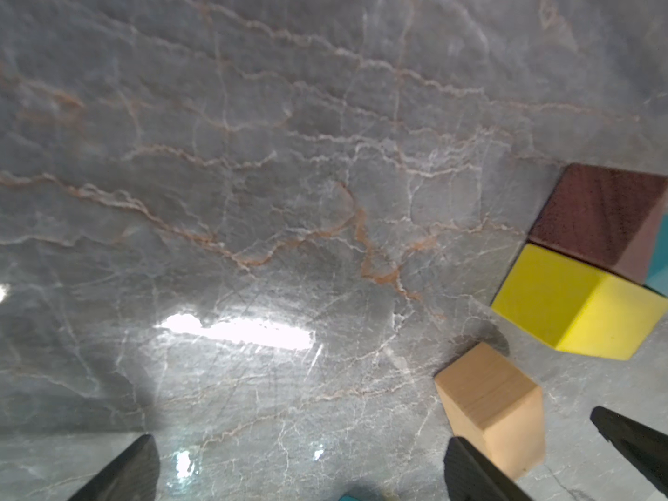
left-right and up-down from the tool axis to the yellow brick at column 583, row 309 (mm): right by 97; up by 31
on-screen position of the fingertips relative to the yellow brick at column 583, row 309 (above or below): below
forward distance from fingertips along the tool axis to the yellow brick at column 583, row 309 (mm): 28
